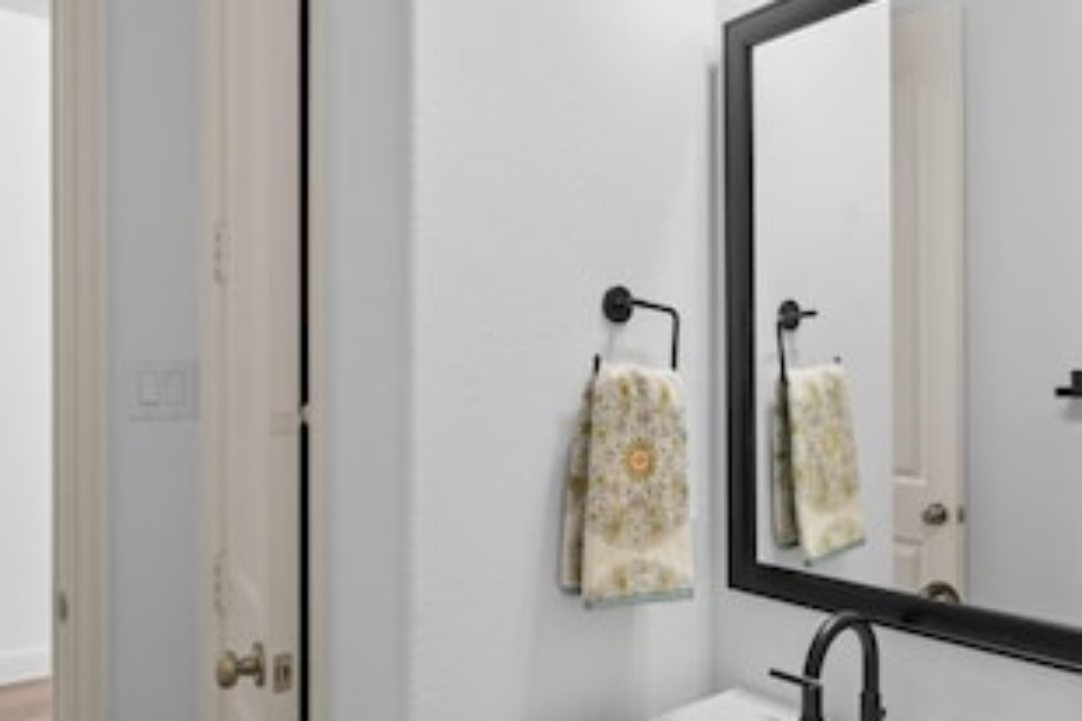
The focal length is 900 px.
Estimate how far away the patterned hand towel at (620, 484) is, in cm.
116.7
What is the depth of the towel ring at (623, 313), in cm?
120.9
